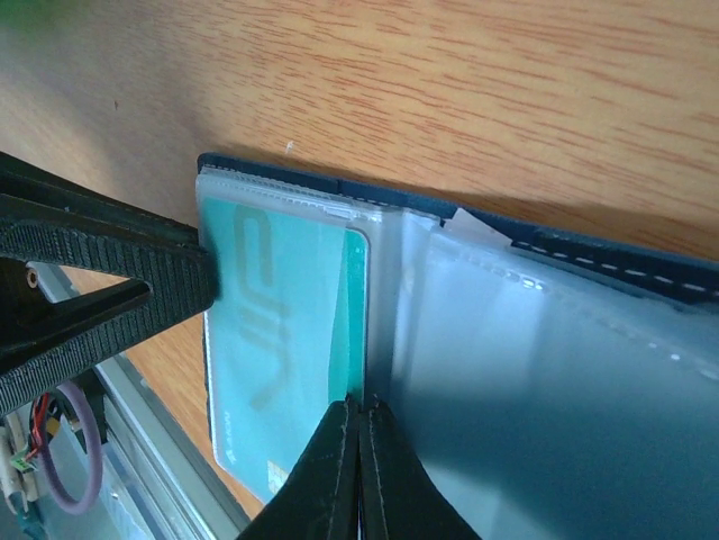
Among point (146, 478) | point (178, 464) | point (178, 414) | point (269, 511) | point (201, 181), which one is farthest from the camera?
point (146, 478)

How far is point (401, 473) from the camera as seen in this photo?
0.062 metres

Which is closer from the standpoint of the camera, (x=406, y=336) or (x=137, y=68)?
(x=406, y=336)

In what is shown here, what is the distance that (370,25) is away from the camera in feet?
0.266

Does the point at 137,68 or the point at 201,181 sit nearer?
the point at 201,181

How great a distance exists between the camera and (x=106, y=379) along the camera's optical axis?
0.844 feet

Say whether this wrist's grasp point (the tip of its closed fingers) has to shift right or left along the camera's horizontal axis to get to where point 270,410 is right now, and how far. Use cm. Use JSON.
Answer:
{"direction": "left", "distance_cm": 2.5}

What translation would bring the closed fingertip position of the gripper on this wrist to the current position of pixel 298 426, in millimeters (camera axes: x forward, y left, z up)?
(22, 16, -9)

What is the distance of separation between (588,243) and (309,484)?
2.03 inches

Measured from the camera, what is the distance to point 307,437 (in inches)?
4.51

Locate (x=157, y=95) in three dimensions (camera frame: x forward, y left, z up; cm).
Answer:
(14.2, 6.4, 5.6)

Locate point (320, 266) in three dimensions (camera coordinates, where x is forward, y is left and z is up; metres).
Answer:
(0.099, 0.008, 0.000)

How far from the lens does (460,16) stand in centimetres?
6.9

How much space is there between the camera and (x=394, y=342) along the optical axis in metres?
0.094

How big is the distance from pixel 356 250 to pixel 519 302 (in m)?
0.034

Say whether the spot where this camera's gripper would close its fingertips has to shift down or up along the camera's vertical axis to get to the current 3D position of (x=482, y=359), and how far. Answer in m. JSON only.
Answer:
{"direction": "up", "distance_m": 0.017}

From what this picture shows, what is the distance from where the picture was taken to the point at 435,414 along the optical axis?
0.293ft

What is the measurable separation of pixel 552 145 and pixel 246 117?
77 millimetres

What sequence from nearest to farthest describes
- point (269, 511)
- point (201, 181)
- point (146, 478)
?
point (269, 511), point (201, 181), point (146, 478)

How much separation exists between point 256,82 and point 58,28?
14.6 cm

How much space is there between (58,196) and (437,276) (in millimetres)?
103

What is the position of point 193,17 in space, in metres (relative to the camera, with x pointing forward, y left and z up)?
(0.119, 0.044, 0.068)

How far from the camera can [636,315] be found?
0.062 m

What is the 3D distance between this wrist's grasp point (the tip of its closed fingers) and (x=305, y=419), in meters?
0.025

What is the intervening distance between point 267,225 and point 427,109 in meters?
0.048

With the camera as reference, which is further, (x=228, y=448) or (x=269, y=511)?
(x=228, y=448)

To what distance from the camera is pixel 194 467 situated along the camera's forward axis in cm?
21.5
